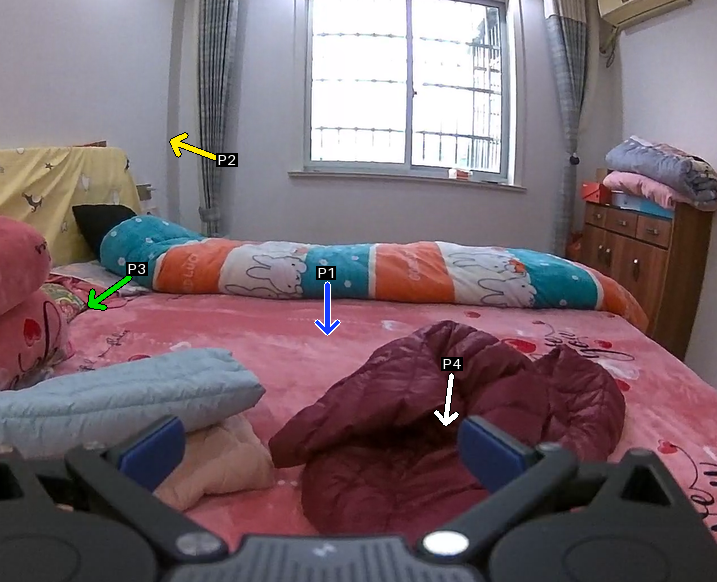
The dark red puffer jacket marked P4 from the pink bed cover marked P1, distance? 60 cm
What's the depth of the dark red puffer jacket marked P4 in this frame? 41 cm
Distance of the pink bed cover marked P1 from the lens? 99 cm
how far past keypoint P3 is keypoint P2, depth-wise 136 cm
